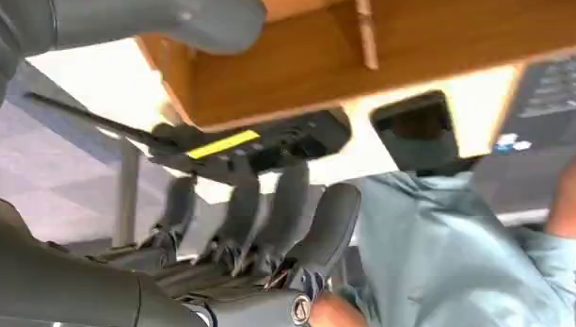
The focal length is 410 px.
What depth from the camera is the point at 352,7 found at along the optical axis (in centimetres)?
23.0

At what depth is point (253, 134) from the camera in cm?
38.5

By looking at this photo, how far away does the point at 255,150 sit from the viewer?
41.8 centimetres

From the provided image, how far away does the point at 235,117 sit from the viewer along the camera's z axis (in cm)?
21.6
